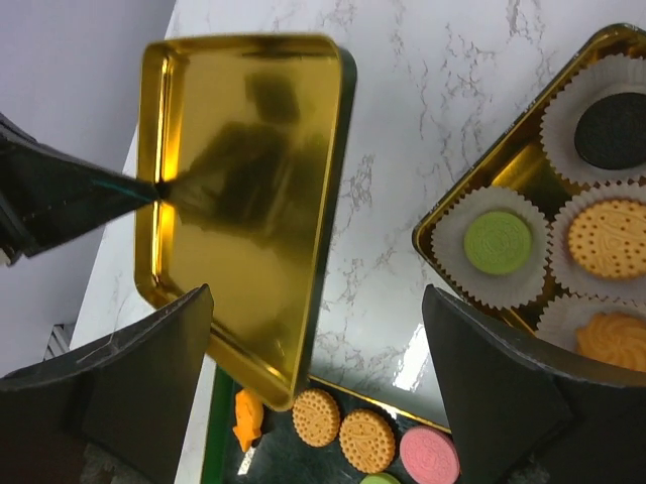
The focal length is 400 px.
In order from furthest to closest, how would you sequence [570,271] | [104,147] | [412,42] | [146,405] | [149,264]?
[104,147] → [412,42] → [149,264] → [570,271] → [146,405]

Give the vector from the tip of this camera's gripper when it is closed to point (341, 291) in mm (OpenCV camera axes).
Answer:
(21, 24, 214)

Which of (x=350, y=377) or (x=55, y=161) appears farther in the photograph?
(x=350, y=377)

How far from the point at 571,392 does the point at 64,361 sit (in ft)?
0.316

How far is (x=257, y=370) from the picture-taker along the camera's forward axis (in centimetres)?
21.5

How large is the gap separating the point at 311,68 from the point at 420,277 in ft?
0.645

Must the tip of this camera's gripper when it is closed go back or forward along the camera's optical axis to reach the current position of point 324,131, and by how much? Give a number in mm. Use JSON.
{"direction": "forward", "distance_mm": 27}

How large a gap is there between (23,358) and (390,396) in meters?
0.725

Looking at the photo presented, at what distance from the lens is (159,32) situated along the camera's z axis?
62.7 cm

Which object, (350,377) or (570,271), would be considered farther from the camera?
(350,377)

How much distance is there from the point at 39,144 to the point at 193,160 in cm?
9.4

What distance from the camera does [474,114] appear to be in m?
0.305

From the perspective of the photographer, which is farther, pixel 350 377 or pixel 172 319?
pixel 350 377

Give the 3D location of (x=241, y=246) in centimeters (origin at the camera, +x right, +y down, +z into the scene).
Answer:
(-4.5, 0.2, 22.4)

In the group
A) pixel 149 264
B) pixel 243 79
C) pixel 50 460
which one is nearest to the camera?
pixel 50 460

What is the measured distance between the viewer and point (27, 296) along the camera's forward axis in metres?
0.677

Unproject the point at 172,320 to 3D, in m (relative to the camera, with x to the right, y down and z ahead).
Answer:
(-0.042, 0.022, 0.111)

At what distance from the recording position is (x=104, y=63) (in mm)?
612

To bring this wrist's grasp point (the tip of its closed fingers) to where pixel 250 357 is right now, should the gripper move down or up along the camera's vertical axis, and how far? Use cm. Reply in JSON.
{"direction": "down", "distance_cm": 4.4}

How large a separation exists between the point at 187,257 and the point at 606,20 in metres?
0.322

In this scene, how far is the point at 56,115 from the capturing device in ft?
1.954

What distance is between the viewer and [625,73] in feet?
0.763

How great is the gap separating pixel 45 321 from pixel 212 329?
25.61 inches

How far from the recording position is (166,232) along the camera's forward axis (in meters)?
0.285

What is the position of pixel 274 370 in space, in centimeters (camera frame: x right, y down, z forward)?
(-2.5, 6.7, 20.8)

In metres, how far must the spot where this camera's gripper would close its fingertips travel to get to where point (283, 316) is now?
0.057

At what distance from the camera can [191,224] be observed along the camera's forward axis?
10.27 inches
